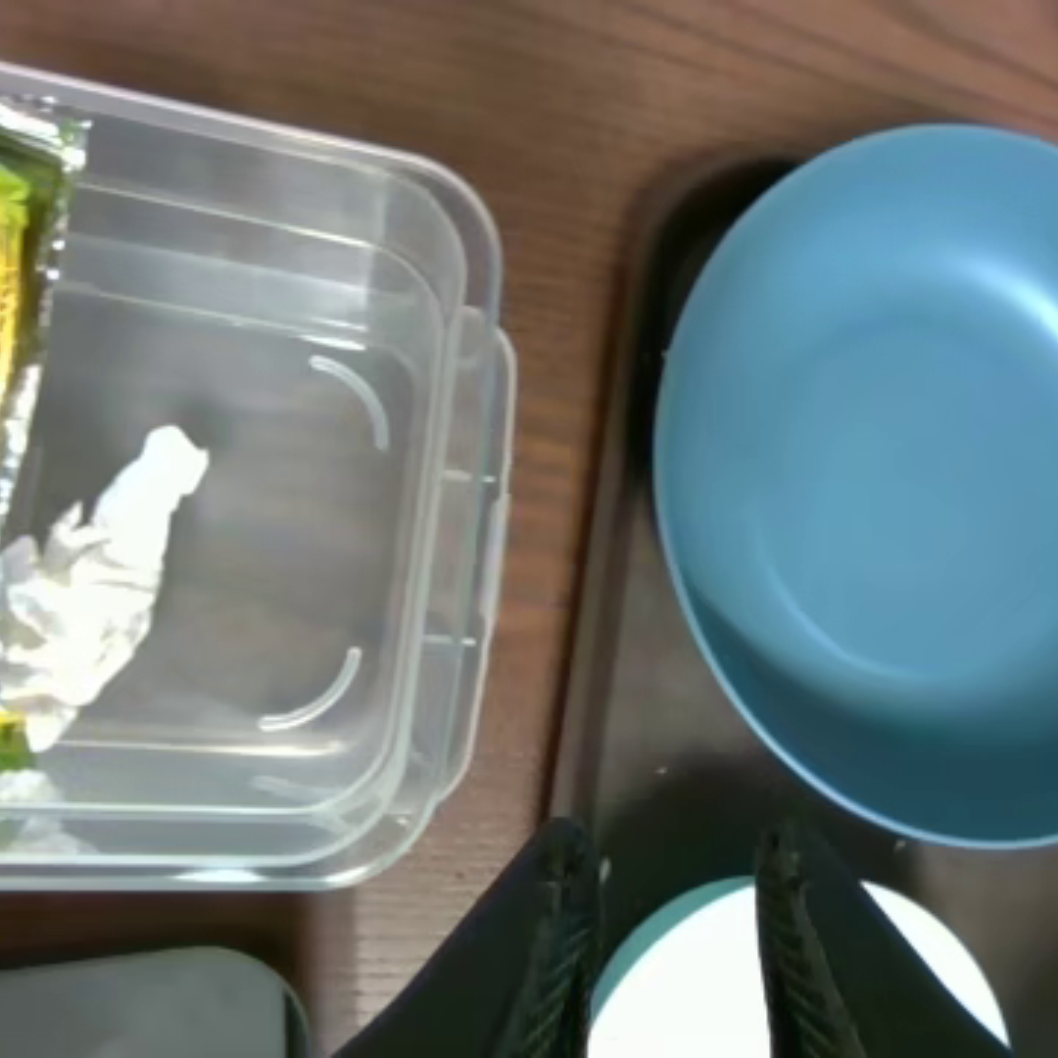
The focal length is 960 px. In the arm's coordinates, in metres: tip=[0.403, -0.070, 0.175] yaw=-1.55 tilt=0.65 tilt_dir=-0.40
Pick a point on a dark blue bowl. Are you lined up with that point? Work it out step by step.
Dark blue bowl: pixel (974, 468)
Spot straight below the gripper: (475, 727)
Offset right in the picture ~ 0.161 m
Offset up in the picture ~ 0.083 m
Picture right, in the arm's axes = (cos(yaw), sin(yaw)) = (cos(-1.55), sin(-1.55)) = (0.021, -1.000)
Picture up, in the arm's axes = (-sin(yaw), cos(yaw)) = (1.000, 0.021)
Move = offset right * picture right + offset up * picture up = 0.161 * (0.021, -1.000) + 0.083 * (1.000, 0.021) = (0.086, -0.159) m
Target = tip + move = (0.403, -0.070) + (0.086, -0.159) = (0.489, -0.229) m
Distance to move = sqrt(0.086**2 + (-0.159)**2) = 0.181 m
Lined up (within 0.02 m)? 0.181 >= 0.02, so no
